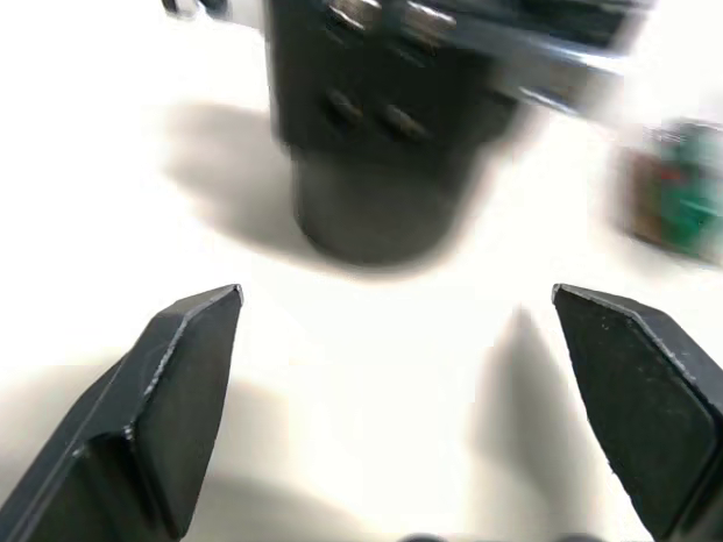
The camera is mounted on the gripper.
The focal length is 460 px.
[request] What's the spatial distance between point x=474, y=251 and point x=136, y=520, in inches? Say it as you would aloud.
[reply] four inches
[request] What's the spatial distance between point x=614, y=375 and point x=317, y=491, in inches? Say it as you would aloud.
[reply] two inches
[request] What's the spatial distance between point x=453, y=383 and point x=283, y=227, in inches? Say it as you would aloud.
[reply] two inches
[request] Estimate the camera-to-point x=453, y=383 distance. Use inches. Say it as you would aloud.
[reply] four inches
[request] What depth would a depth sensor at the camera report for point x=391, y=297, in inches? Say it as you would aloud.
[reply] four inches
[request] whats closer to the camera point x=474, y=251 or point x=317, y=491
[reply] point x=317, y=491
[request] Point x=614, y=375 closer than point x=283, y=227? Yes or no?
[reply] yes
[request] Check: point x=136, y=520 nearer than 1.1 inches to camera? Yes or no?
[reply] no
